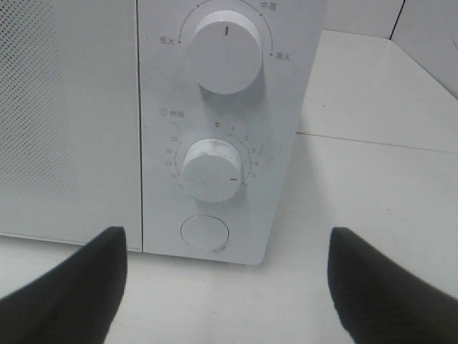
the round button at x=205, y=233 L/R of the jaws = left
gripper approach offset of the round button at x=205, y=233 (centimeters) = 12
